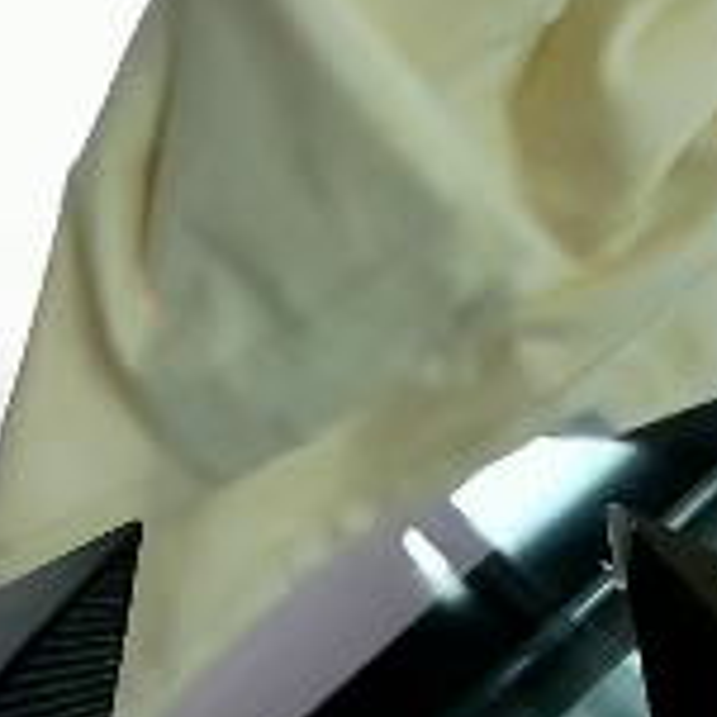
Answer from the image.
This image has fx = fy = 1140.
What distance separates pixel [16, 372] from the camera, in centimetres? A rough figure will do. Close to 29 cm.
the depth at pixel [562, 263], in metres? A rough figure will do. Roughly 0.36 m from the viewpoint.
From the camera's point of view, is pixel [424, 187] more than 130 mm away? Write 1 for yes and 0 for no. 1
